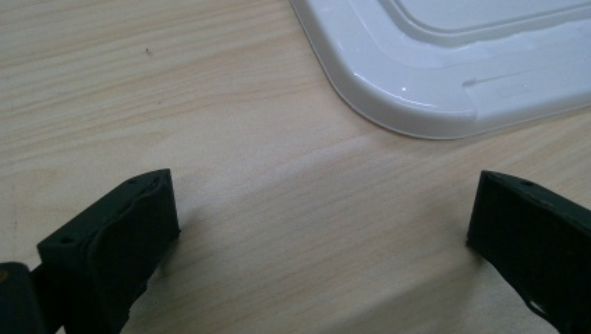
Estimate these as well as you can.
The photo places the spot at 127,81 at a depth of 12.5 cm.
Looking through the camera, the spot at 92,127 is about 11.5 cm away.
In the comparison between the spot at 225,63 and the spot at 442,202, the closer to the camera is the spot at 442,202.
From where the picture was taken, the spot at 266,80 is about 12.5 cm away.
